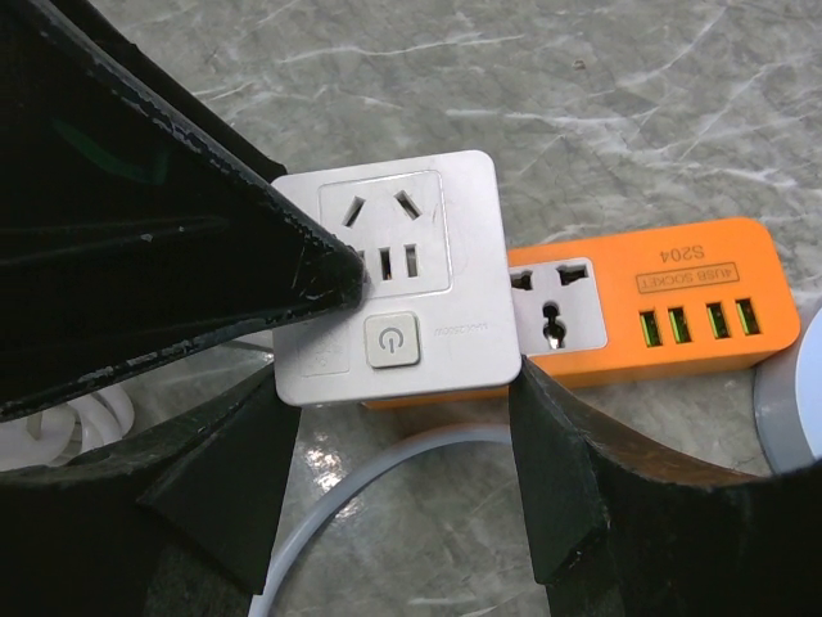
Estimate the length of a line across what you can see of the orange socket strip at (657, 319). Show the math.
True size ≈ 5.2 cm
Endpoints: (645, 230), (665, 375)
Size in the image = √((665 - 645)² + (375 - 230)²) = 146 px
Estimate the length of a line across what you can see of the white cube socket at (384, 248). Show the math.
True size ≈ 5.8 cm
Endpoints: (375, 164), (401, 396)
Size in the image = √((401 - 375)² + (396 - 164)²) = 233 px
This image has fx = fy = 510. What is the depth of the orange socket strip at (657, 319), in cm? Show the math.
Depth = focal length · true size / size in the image = 510 · 5.2 / 146 = 18.2 cm
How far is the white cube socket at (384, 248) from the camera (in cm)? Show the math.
Depth = focal length · true size / size in the image = 510 · 5.8 / 233 = 12.7 cm
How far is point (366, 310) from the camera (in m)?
0.12
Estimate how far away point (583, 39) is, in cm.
24.7
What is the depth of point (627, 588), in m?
0.07
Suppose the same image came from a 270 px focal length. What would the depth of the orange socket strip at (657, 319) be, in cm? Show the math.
Depth = focal length · true size / size in the image = 270 · 5.2 / 146 = 9.6 cm
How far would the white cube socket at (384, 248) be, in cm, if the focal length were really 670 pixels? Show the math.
Depth = focal length · true size / size in the image = 670 · 5.8 / 233 = 16.7 cm
